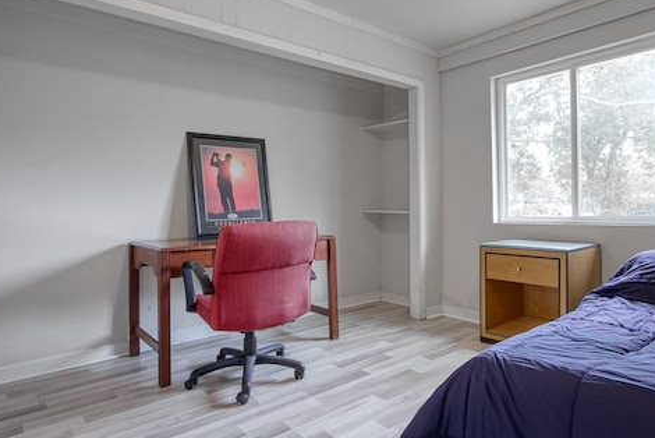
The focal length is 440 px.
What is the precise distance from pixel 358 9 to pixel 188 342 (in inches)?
111

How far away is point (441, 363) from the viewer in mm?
2870

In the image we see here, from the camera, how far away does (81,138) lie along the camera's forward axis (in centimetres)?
308

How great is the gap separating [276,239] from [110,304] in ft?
5.02

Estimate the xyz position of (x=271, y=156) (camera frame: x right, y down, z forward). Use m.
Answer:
(-0.49, -0.55, 3.96)

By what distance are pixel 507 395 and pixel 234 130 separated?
122 inches

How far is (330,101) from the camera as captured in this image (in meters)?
4.36

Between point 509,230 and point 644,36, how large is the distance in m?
1.66

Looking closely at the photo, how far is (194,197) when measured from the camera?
11.4 ft

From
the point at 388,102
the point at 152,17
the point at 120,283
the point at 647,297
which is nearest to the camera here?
the point at 647,297

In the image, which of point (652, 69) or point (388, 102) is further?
point (388, 102)

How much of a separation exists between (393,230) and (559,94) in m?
2.03

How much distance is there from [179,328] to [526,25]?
11.7 feet

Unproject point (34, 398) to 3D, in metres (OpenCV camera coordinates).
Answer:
(-1.61, 0.99, 2.60)

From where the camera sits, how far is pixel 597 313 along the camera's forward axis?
5.74 feet

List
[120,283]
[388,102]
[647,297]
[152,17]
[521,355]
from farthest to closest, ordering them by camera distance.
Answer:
[388,102] > [120,283] > [152,17] > [647,297] > [521,355]

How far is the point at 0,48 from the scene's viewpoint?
2.81 meters

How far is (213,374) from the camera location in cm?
287

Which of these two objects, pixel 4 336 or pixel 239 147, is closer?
pixel 4 336

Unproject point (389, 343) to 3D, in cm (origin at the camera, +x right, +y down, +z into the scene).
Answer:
(47, 93, 328)

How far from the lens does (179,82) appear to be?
136 inches

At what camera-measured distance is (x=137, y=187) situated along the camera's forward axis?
3307 mm
